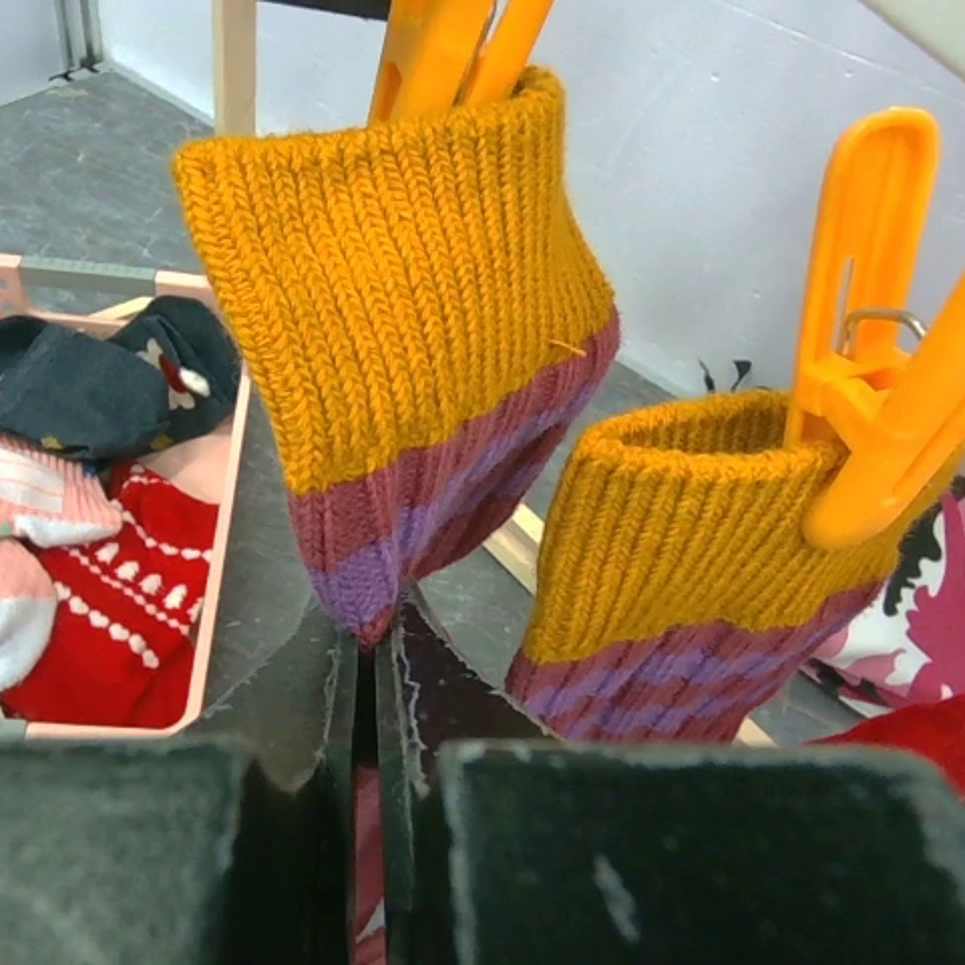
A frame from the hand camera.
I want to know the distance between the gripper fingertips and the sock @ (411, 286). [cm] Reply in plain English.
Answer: The gap between the jaw tips and the sock @ (411, 286) is about 6.1 cm.
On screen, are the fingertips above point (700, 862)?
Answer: Yes.
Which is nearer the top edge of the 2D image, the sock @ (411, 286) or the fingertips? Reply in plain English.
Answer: The sock @ (411, 286) is closer to the top edge than the fingertips.
